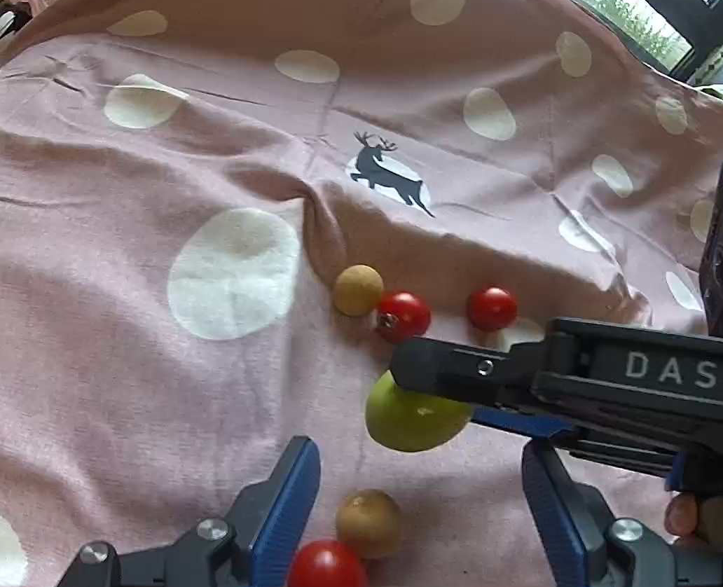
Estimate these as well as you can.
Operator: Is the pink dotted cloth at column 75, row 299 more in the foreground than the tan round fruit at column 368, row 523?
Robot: No.
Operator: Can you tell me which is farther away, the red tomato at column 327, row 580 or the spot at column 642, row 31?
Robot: The spot at column 642, row 31 is the more distant one.
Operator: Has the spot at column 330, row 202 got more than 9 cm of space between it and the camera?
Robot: Yes.
